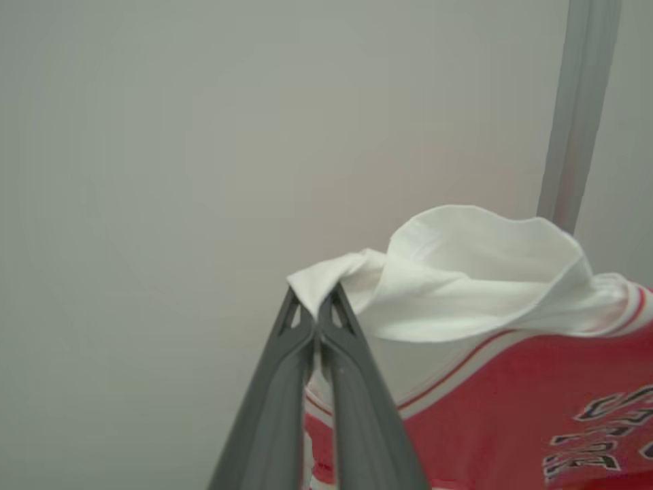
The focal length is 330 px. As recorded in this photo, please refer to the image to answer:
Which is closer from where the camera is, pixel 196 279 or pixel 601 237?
pixel 196 279

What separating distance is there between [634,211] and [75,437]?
75.9cm

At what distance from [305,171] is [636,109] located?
388mm

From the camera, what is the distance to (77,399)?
361 millimetres

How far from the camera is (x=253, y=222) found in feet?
1.064

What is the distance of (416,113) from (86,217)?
31.8 cm

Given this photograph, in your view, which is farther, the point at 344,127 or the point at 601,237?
the point at 601,237

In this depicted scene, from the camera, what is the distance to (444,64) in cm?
31.0

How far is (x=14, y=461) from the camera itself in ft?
1.256

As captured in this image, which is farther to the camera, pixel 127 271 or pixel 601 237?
pixel 601 237

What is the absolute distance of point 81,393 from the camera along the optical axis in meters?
0.359

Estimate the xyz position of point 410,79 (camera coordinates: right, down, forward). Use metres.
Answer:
(0.078, -0.154, 0.308)

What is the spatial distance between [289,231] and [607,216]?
414mm

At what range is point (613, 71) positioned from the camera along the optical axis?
1.135 feet

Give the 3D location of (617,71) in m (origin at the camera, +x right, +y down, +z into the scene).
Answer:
(0.313, -0.187, 0.346)

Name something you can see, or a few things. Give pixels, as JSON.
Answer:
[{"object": "garment", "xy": [534, 388]}]

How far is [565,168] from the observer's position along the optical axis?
384 millimetres

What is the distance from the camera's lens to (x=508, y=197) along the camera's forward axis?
15.06 inches
